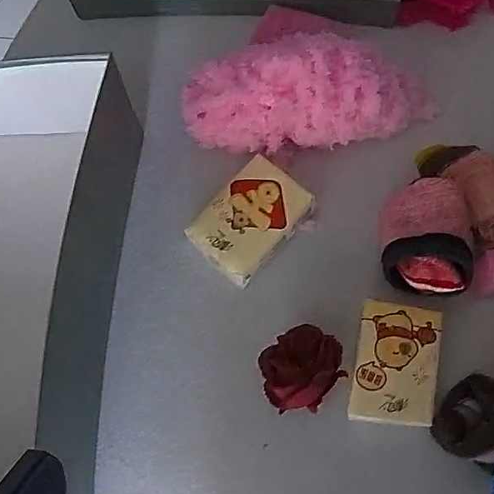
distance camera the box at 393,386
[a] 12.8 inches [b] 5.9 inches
a

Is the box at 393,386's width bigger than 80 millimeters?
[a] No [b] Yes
a

